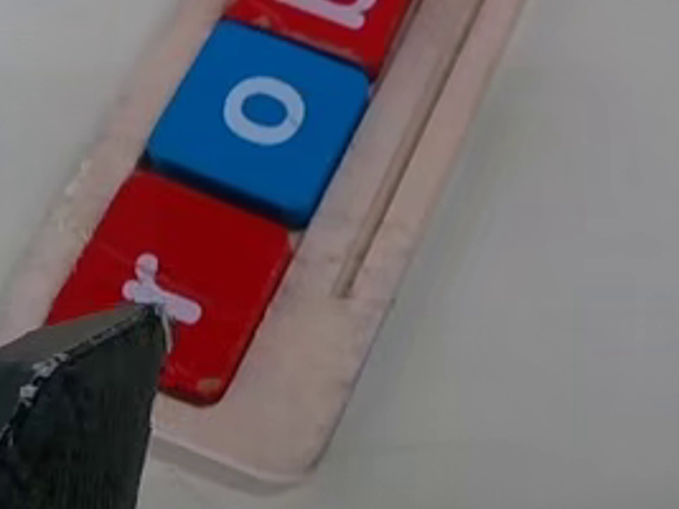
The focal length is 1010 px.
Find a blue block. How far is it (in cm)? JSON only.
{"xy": [263, 113], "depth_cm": 17.5}
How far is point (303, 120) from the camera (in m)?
0.175
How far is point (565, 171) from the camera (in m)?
0.176
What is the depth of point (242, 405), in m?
0.156
